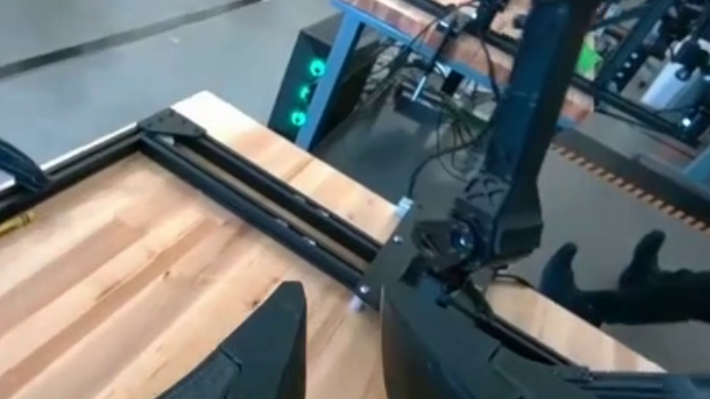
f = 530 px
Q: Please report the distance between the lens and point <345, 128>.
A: 8.3 ft.
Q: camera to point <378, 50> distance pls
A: 8.4 ft.
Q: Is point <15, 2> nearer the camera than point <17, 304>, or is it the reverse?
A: Point <17, 304>.
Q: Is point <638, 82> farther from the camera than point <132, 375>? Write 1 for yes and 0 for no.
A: 1
